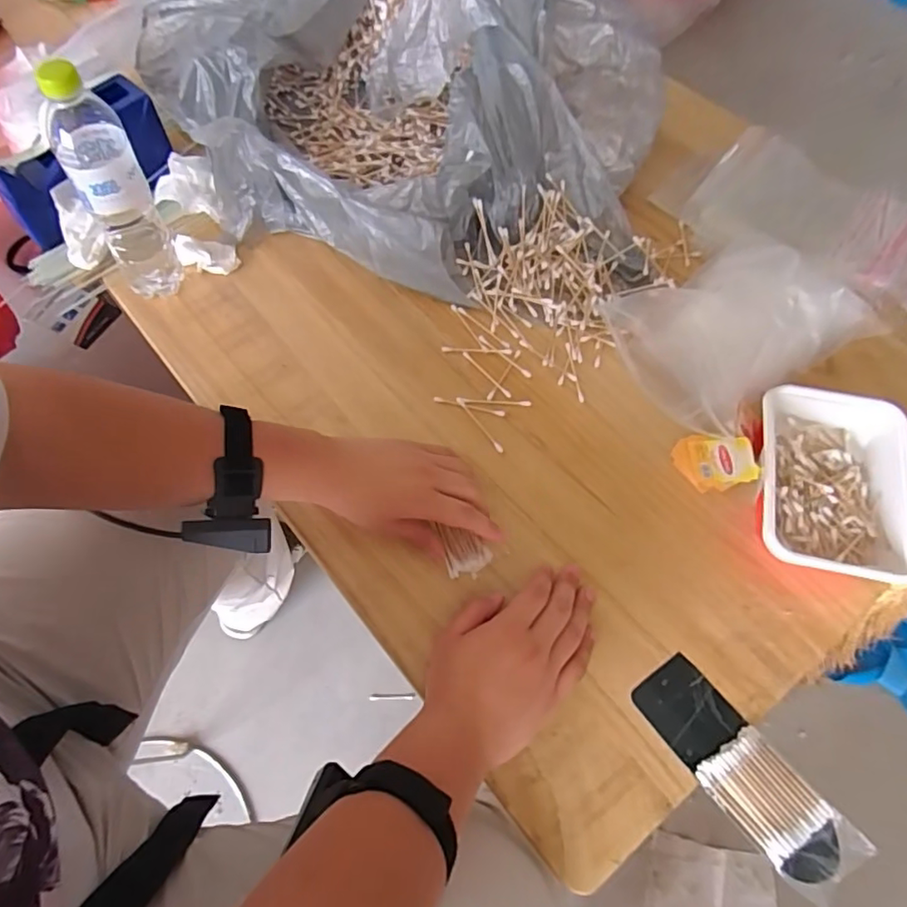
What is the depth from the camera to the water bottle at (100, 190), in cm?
56.1
